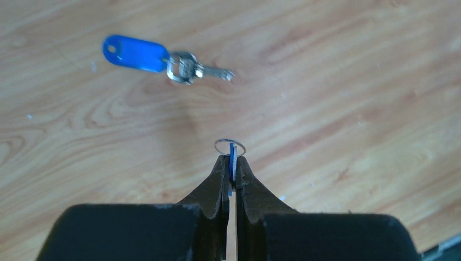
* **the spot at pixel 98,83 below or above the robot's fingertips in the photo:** above
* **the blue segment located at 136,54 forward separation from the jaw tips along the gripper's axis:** 7.8 centimeters
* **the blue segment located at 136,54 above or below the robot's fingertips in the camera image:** above
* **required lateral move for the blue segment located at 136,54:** left
